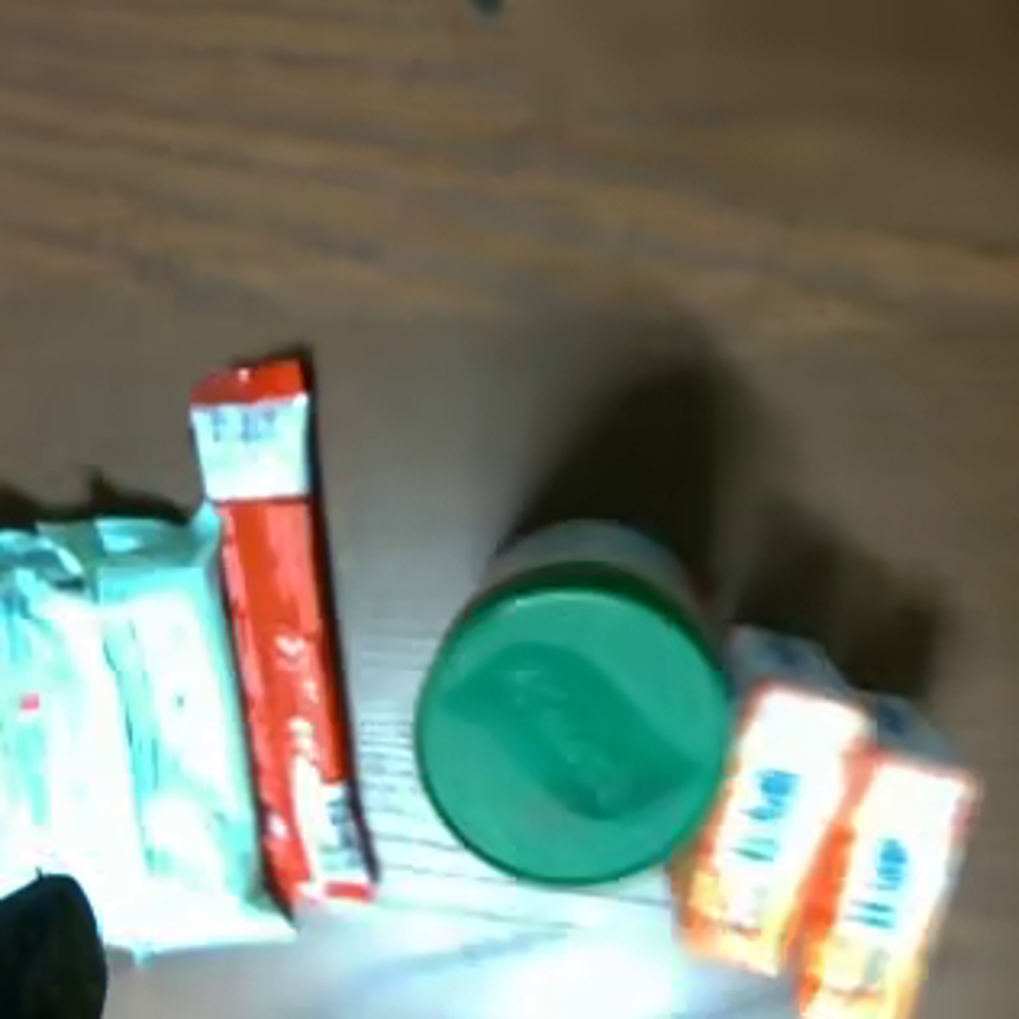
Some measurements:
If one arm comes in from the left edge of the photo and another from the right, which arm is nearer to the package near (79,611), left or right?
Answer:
left
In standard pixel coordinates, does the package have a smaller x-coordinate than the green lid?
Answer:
yes
